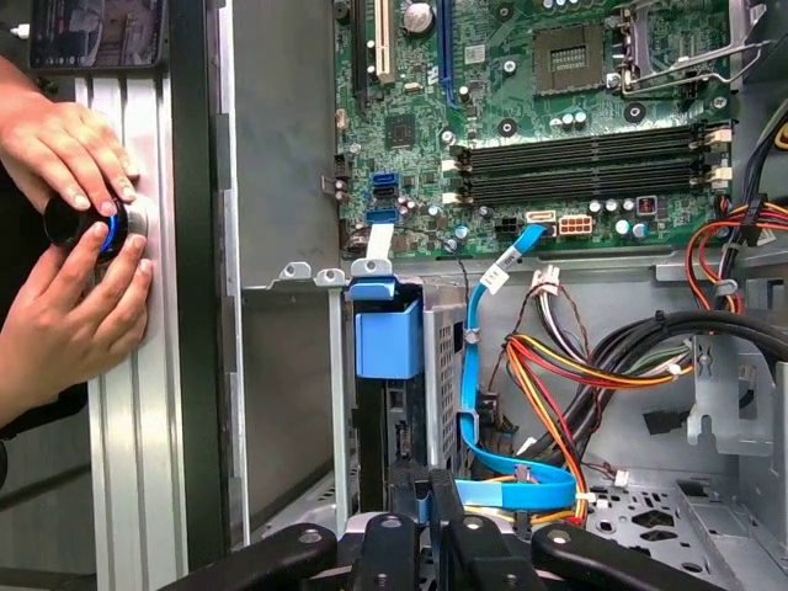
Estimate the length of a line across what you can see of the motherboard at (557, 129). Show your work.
Actual span ~ 24.2 cm
Opposite edges: (336, 129), (730, 129)
Apparent span = 730 - 336 = 394 px
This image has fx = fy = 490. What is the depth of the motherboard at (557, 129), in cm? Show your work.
Distance = focal length * actual span / apparent span = 490 * 24.2 / 394 = 30.1 cm
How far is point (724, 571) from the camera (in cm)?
20.4
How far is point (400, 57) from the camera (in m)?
0.34
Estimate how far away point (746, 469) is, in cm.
27.0
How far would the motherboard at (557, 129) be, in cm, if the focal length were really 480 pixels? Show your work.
Distance = focal length * actual span / apparent span = 480 * 24.2 / 394 = 29.5 cm
